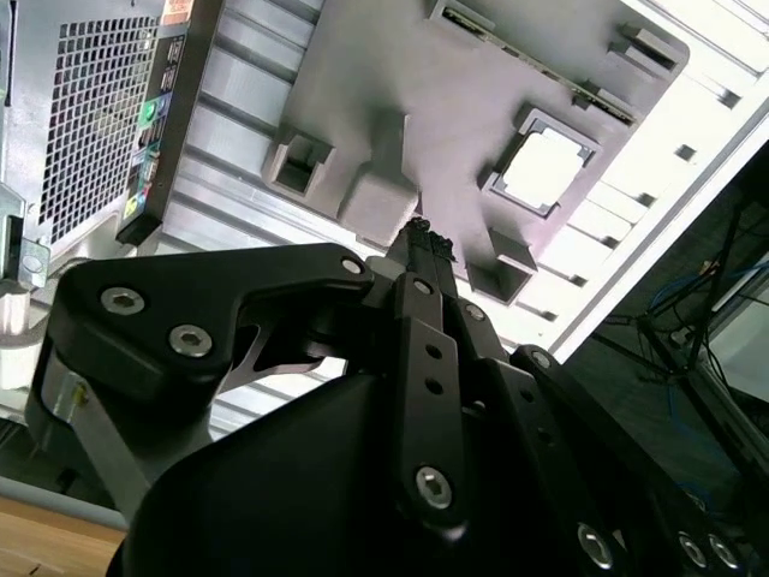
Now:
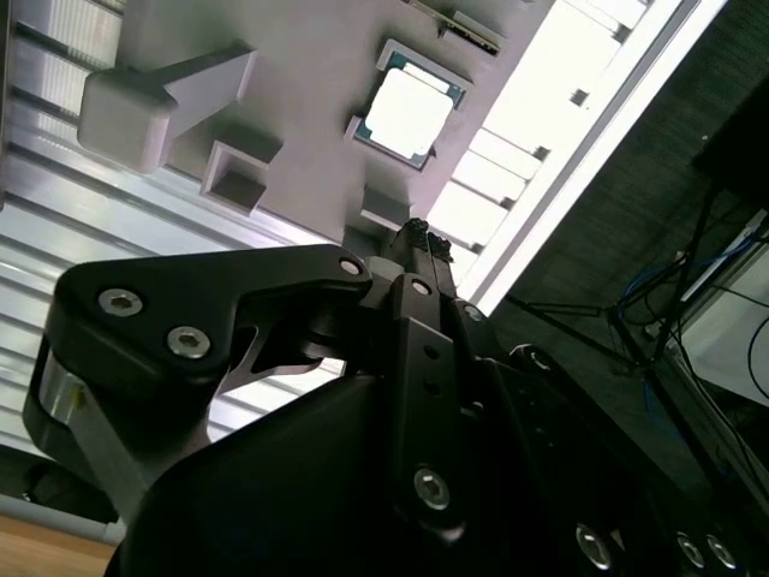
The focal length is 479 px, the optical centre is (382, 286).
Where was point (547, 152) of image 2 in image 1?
[653, 199]
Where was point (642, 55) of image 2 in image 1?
[747, 120]
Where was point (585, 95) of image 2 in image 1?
[693, 152]
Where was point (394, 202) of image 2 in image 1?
[515, 243]
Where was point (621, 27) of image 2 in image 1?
[730, 93]
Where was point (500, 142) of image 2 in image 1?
[614, 192]
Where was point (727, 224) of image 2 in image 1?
[754, 235]
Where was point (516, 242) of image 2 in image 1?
[616, 276]
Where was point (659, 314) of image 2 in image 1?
[685, 321]
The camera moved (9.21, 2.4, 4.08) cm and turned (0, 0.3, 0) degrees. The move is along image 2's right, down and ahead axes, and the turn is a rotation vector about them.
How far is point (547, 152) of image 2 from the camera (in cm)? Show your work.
In image 1: (653, 199)
Lens distortion: small
Without the rotation = (653, 199) rotated by (0, -0.3, 0) degrees = (650, 199)
Parallax in x = 650 - 547 = 103 px
Pixels from centre = 650 - 382 = 268 px
Depth = (focal length × move right - pixels from centre × move ahead) / parallax = (479 × 9.21 - 268 × 4.08) / 103 = (4411.59 - 1093.44) / 103 = 3318.15 / 103 = 32.2 cm
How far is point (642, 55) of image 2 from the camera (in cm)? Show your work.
In image 1: (747, 120)
Lens distortion: small
Without the rotation = (747, 120) rotated by (0, -0.3, 0) degrees = (743, 121)
Parallax in x = 743 - 642 = 101 px
Pixels from centre = 743 - 382 = 361 px
Depth = (focal length × move right - pixels from centre × move ahead) / parallax = (479 × 9.21 - 361 × 4.08) / 101 = (4411.59 - 1472.88) / 101 = 2938.71 / 101 = 29.1 cm
